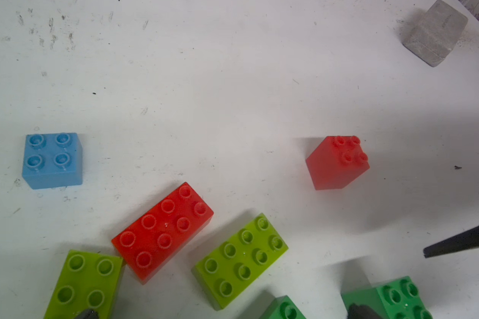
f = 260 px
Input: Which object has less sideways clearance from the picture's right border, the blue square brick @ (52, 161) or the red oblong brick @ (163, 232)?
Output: the red oblong brick
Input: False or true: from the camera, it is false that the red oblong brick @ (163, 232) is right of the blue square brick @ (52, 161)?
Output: false
